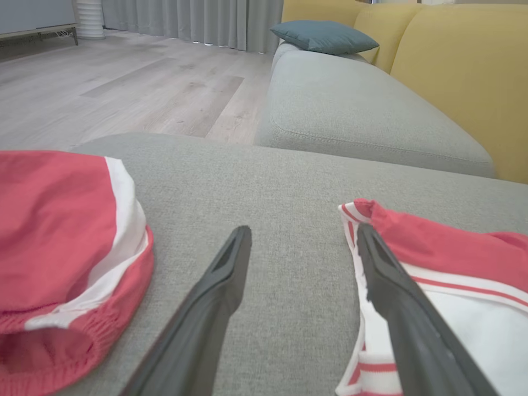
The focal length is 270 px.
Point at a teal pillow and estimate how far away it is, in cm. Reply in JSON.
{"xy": [320, 36], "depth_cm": 142.4}
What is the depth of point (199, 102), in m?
1.536
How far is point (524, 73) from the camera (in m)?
0.618
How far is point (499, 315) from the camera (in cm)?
16.8
